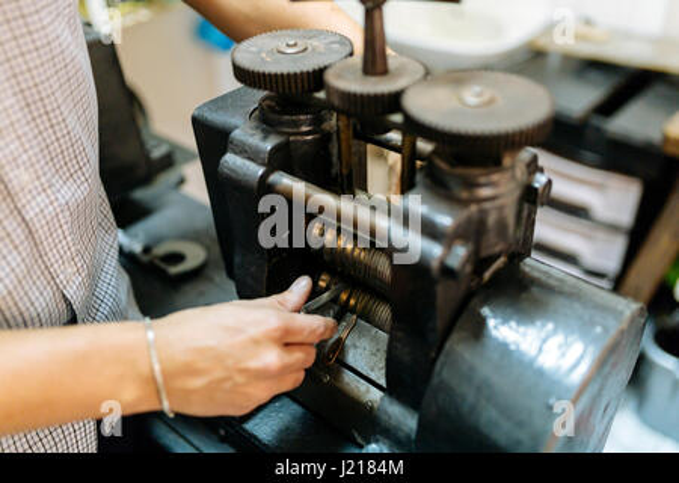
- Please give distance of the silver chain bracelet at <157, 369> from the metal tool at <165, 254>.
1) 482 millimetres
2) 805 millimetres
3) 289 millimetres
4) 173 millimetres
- 3)
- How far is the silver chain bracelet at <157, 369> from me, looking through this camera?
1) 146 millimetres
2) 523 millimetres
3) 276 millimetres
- 2)
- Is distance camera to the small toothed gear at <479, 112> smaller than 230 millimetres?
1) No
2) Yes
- 1)
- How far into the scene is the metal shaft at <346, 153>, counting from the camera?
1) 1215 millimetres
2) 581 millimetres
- 2)
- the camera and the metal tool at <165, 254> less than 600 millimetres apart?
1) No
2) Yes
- 1)
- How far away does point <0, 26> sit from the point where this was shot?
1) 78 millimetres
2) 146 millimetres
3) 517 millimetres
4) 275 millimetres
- 3)
